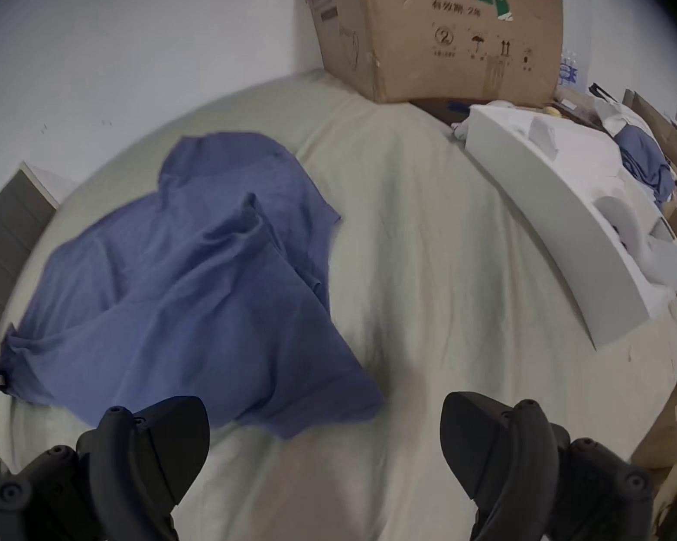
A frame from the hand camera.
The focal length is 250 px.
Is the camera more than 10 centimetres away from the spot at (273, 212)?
Yep.
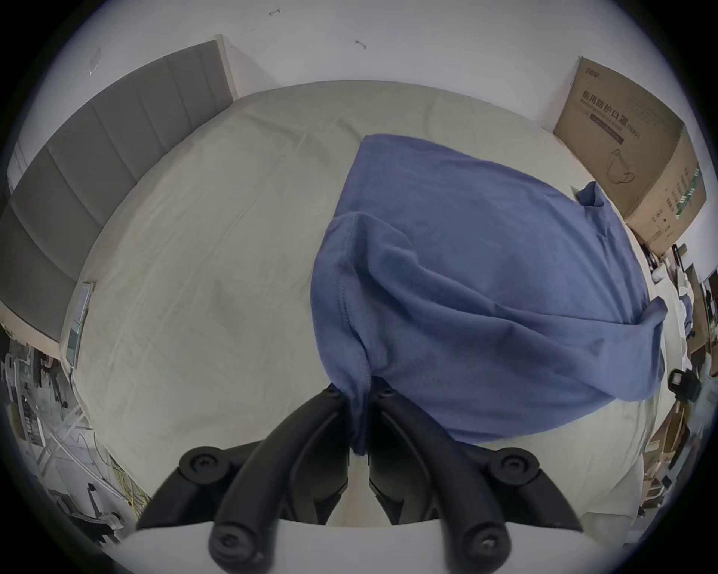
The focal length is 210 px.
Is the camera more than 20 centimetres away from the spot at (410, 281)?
Nope.
